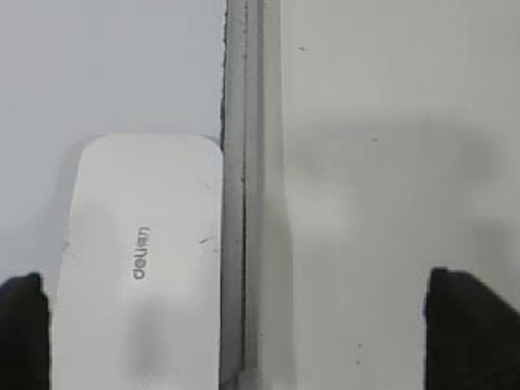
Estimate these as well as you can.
| the eraser lateral side vs the fingertips | Left |
| remaining stroke from the fingertips to the eraser | 5.8 in |
